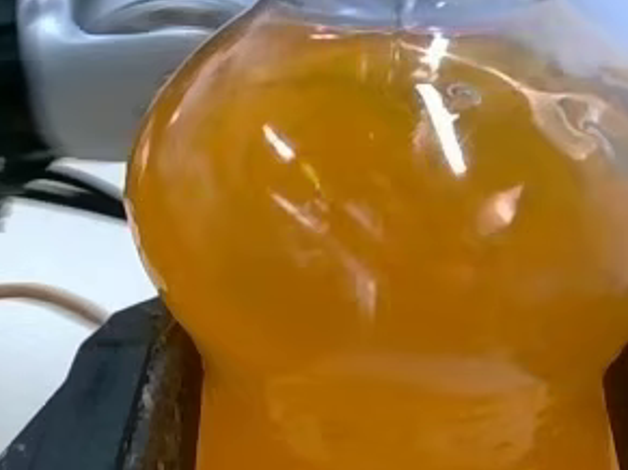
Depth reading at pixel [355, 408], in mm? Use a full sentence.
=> Pixel [355, 408] has a depth from the camera of 82 mm.
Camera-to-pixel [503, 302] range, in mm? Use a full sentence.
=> Pixel [503, 302] is at a depth of 75 mm.
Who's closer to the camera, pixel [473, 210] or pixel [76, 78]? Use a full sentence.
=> Looking at pixel [473, 210] and pixel [76, 78], the camera sits closer to pixel [473, 210].
